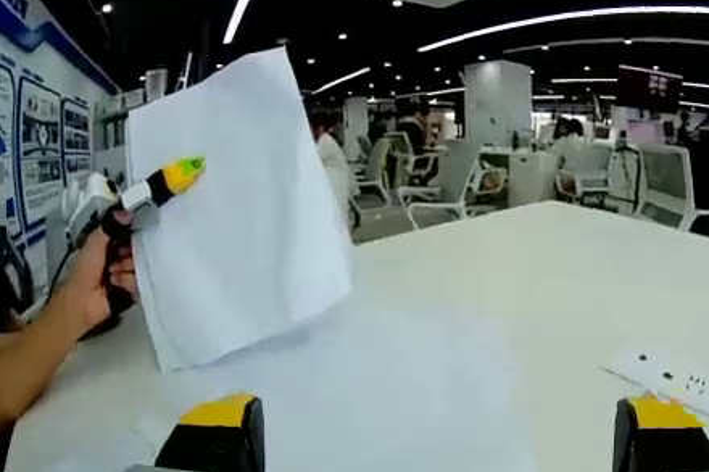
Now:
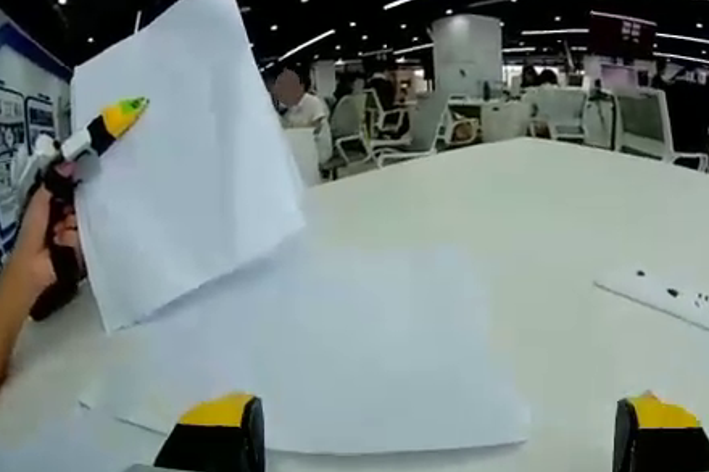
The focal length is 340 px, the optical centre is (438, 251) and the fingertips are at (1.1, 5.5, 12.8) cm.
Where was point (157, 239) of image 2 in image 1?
[215, 295]
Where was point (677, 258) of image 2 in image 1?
[683, 337]
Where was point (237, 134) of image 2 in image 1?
[292, 201]
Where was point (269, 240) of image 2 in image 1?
[320, 304]
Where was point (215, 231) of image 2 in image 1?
[268, 291]
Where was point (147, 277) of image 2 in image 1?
[203, 327]
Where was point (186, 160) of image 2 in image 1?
[246, 226]
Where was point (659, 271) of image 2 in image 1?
[661, 354]
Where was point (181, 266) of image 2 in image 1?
[235, 320]
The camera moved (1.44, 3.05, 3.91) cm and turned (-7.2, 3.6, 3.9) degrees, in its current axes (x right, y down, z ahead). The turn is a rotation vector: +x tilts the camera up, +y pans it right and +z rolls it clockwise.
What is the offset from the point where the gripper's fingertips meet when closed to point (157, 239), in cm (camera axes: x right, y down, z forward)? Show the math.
In image 1: (215, 295)
Lens distortion: too large to triangulate
Estimated depth ≈ 19.8 cm
Right of the camera ≈ -22.1 cm
Down from the camera ≈ -0.9 cm
From the fingertips = (right, down, depth) − fingertips = (-22.1, -0.9, 19.8) − (1.1, 5.5, 12.8) = (-23.2, -6.4, 7.0) cm
Would the fingertips close on that exact spot? no
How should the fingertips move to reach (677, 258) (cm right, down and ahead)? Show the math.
In image 1: (683, 337)
Lens distortion: too large to triangulate
Estimated depth ≈ 25.8 cm
Right of the camera ≈ 22.1 cm
Down from the camera ≈ 0.7 cm
From the fingertips = (right, down, depth) − fingertips = (22.1, 0.7, 25.8) − (1.1, 5.5, 12.8) = (21.0, -4.8, 13.0) cm
Would the fingertips close on that exact spot? no
